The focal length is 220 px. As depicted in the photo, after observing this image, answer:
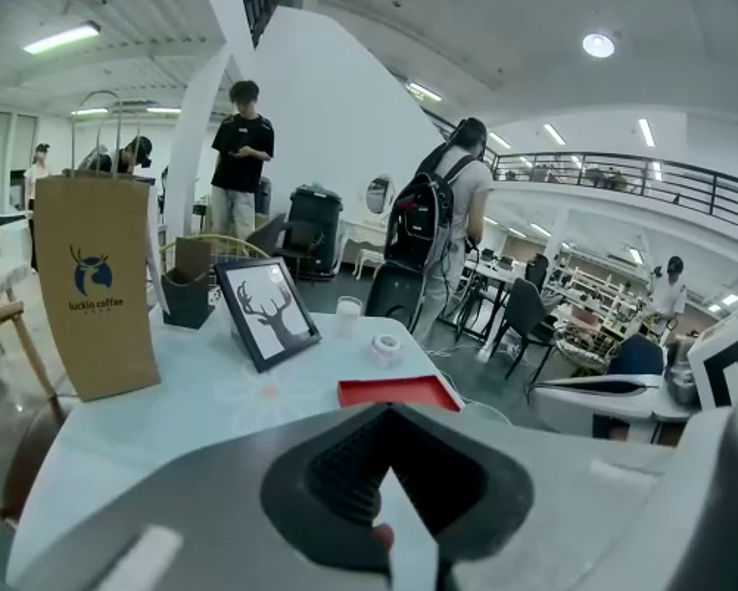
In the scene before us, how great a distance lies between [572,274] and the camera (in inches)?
125.06

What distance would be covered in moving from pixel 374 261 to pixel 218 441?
2.92m

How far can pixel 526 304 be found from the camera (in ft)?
4.75

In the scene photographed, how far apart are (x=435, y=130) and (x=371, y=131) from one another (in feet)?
3.41

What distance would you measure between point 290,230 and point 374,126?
1890 millimetres

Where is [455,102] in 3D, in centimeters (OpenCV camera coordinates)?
(175.3, -406.3, 356.1)

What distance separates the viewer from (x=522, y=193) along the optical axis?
3.61 m

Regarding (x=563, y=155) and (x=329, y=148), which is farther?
(x=563, y=155)

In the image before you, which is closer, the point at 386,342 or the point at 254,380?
the point at 254,380

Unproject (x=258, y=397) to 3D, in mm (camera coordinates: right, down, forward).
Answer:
(-162, 147, 293)

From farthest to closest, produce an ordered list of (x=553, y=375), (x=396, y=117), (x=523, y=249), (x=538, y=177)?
(x=523, y=249), (x=538, y=177), (x=396, y=117), (x=553, y=375)

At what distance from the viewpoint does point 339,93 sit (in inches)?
89.90

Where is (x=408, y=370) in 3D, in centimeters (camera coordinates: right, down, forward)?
(8.0, 15.3, 43.4)

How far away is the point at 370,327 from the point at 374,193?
282.2cm

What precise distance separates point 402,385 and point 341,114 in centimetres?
324.7

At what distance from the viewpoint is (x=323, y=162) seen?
101.19 inches

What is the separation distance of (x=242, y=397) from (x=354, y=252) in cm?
284.2

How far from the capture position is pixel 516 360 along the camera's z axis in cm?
157.8

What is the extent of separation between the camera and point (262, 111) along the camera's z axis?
6.971 feet

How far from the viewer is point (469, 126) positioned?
895mm

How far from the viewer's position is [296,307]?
0.45m

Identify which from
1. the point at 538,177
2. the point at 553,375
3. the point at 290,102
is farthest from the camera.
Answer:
the point at 538,177

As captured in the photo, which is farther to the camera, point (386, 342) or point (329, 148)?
point (329, 148)
